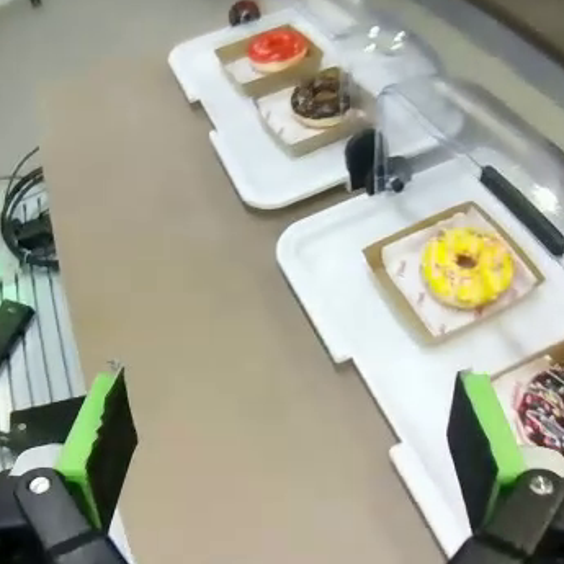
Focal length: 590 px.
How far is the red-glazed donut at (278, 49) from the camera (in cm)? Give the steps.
True size ≈ 9.1 cm
Edge pixels: (251, 60), (304, 39)
Size in the image = sqrt((304 - 251)^2 + (60 - 39)^2) = 57 px
Distance = focal length * true size / size in the image = 590 * 9.1 / 57 = 94.2 cm
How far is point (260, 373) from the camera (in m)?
0.564
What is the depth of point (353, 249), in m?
0.637
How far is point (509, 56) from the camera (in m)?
2.367
